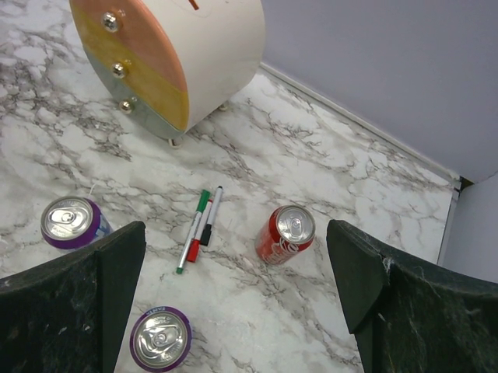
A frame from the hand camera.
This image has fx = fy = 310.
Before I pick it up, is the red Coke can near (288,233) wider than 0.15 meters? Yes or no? No
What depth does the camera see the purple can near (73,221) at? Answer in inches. 13.6 inches from the camera.
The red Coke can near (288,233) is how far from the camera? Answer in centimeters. Approximately 39.2 centimeters.
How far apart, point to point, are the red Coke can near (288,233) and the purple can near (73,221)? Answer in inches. I'd say 10.0 inches.
